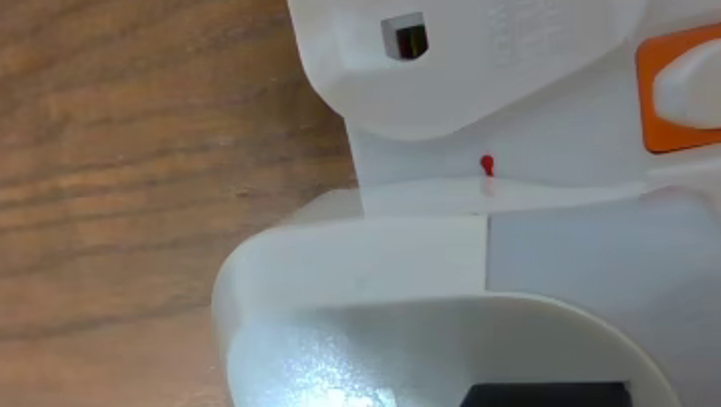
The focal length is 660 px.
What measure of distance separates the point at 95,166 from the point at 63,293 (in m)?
0.038

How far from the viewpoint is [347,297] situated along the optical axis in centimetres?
7.3

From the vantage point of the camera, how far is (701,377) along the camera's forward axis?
2.46 inches

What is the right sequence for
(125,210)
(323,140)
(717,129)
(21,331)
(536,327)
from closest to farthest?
1. (536,327)
2. (717,129)
3. (323,140)
4. (125,210)
5. (21,331)

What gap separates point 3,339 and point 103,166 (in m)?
0.066

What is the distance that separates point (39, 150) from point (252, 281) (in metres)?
0.101

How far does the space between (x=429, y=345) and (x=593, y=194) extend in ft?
0.089

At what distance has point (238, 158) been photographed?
0.140 meters

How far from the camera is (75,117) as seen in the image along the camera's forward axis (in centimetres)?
15.1

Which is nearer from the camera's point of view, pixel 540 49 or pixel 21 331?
pixel 540 49

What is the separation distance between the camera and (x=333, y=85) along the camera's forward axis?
97 millimetres

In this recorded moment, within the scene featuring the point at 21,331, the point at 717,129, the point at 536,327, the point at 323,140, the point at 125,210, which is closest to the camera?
the point at 536,327

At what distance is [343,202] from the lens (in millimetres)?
93

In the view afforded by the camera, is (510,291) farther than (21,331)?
No

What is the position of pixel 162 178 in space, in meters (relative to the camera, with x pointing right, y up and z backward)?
(-0.044, 0.006, -0.148)

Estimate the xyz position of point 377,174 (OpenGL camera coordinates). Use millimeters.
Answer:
(3, 4, -102)

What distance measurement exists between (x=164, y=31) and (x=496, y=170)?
0.080 m

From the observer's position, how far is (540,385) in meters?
0.065

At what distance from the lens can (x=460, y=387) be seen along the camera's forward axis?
0.231 feet

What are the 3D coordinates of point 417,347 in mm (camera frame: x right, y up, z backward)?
(6, -16, -71)

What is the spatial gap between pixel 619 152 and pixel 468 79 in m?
0.023

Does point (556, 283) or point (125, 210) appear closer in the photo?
point (556, 283)

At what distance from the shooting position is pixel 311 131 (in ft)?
0.438
